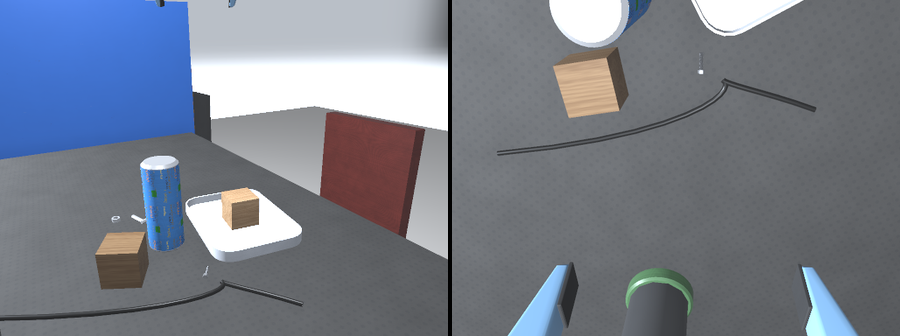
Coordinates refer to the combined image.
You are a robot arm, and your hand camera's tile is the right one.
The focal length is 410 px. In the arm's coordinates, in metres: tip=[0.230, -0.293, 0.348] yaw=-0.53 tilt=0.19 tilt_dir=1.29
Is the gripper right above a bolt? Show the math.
Bolt: at (701, 65)
Going straight down, the gripper lands at: (702, 56)
Gap right in the picture ≈ 0.000 m
Gap up in the picture ≈ -0.008 m
Picture right, in the arm's axes = (cos(yaw), sin(yaw)) = (cos(-0.53), sin(-0.53)) = (0.863, -0.506)
Picture up, in the arm's axes = (-sin(yaw), cos(yaw)) = (0.506, 0.863)
Move = gap right × picture right + gap up × picture up = 0.000 × (0.863, -0.506) + (-0.008) × (0.506, 0.863) = (-0.004, -0.007) m
New position = tip + move = (0.230, -0.293) + (-0.004, -0.007) = (0.226, -0.300) m
Length of the move = √((-0.004)² + (-0.007)²) = 0.008 m
Lined up (within 0.02 m)? 0.008 < 0.02, so yes
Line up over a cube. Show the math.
Cube: at (592, 82)
Going straight down, the gripper lands at: (702, 56)
Gap right in the picture ≈ -0.099 m
Gap up in the picture ≈ -0.015 m
Picture right, in the arm's axes = (cos(yaw), sin(yaw)) = (cos(-0.53), sin(-0.53)) = (0.863, -0.506)
Picture up, in the arm's axes = (-sin(yaw), cos(yaw)) = (0.506, 0.863)
Move = gap right × picture right + gap up × picture up = -0.099 × (0.863, -0.506) + (-0.015) × (0.506, 0.863) = (-0.093, 0.037) m
New position = tip + move = (0.230, -0.293) + (-0.093, 0.037) = (0.137, -0.256) m
Length of the move = √((-0.093)² + 0.037²) = 0.100 m
Lined up already (within 0.02 m)? 0.100 ≥ 0.02, so no
